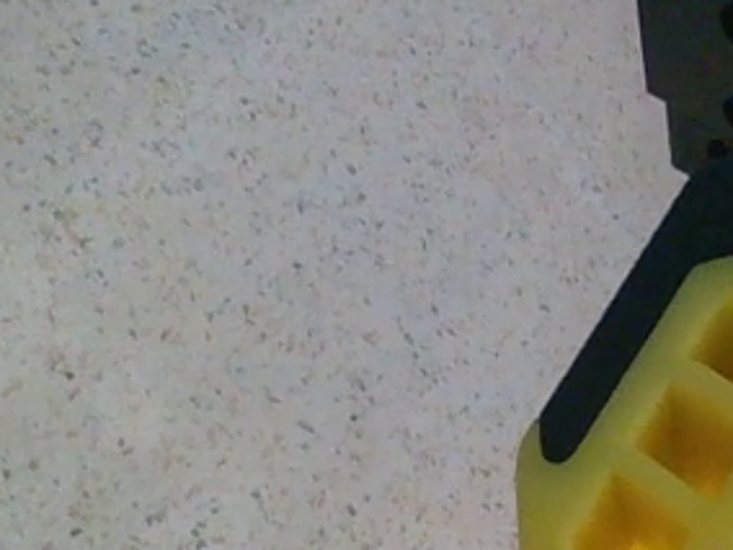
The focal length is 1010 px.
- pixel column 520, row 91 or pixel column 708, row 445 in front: pixel column 708, row 445
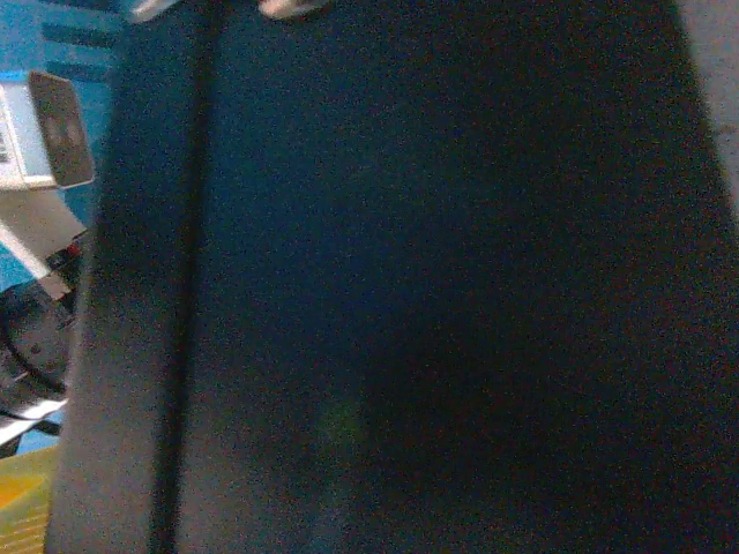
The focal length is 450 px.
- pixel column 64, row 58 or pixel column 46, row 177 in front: pixel column 46, row 177
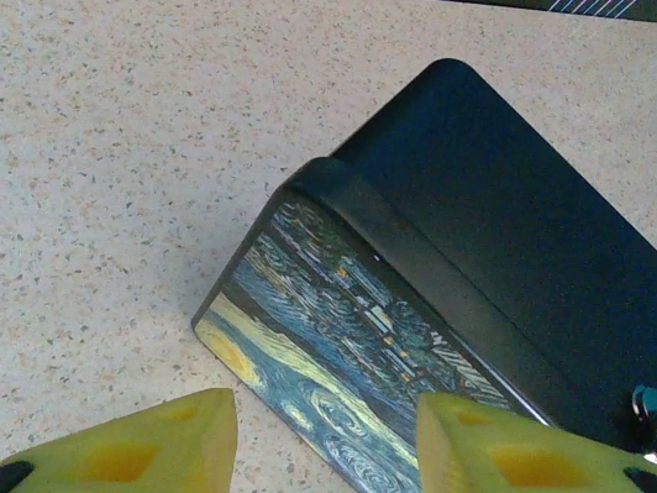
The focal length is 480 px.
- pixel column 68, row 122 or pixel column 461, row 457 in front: pixel column 461, row 457
